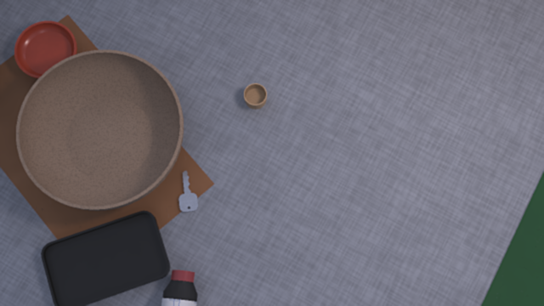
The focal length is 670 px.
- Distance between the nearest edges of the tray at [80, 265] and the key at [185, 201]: 4 centimeters
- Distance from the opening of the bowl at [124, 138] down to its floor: 5 centimeters
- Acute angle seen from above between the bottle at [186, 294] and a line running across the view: 84°
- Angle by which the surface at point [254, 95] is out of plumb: 90°
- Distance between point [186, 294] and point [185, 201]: 13 centimeters
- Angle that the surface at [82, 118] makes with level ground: 0°
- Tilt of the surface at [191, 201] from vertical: 90°
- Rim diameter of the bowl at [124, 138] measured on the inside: 21 centimeters
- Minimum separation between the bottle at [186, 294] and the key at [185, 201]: 8 centimeters
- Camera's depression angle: 76°
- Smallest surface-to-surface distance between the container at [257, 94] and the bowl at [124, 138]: 9 centimeters
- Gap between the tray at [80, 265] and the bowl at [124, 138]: 2 centimeters
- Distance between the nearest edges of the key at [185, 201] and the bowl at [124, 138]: 3 centimeters
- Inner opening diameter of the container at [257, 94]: 3 centimeters
